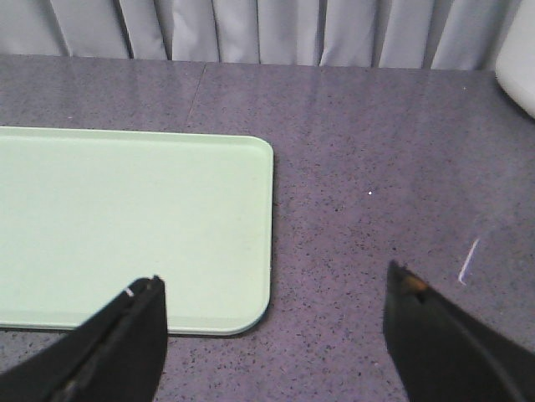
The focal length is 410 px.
Is the tray seen at (104, 209) within a radius of 20 inches around the gripper fingertips? Answer yes or no.
Answer: yes
